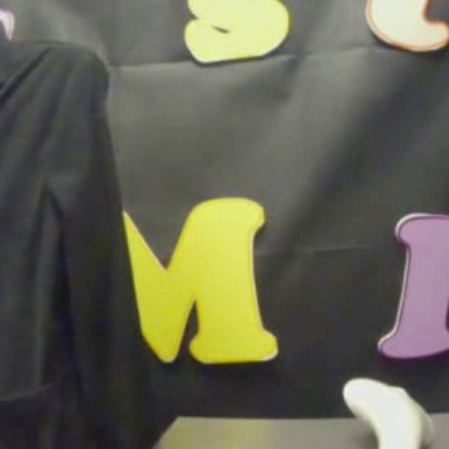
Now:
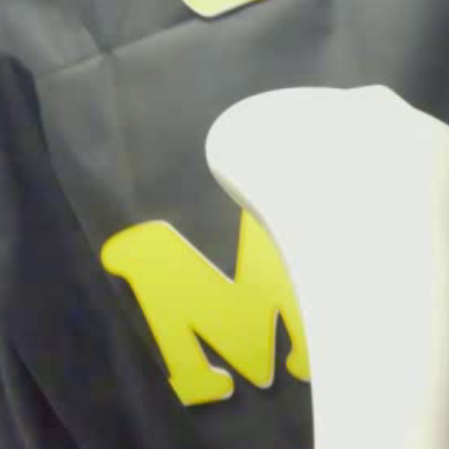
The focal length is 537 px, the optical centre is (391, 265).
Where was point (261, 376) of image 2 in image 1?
[166, 350]
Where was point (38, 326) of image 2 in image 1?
[79, 231]
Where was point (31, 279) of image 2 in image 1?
[85, 201]
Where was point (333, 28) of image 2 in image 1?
[290, 96]
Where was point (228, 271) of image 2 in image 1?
[164, 261]
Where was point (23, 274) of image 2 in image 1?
[81, 197]
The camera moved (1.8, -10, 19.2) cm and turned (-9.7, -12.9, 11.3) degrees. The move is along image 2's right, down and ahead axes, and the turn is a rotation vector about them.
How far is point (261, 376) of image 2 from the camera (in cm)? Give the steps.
Match in image 1: (166, 350)
Lens distortion: too large to triangulate
Depth by eye ≈ 68.4 cm
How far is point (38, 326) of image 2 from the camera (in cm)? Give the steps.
Match in image 1: (79, 231)
Lens distortion: too large to triangulate
Depth by eye ≈ 24.9 cm
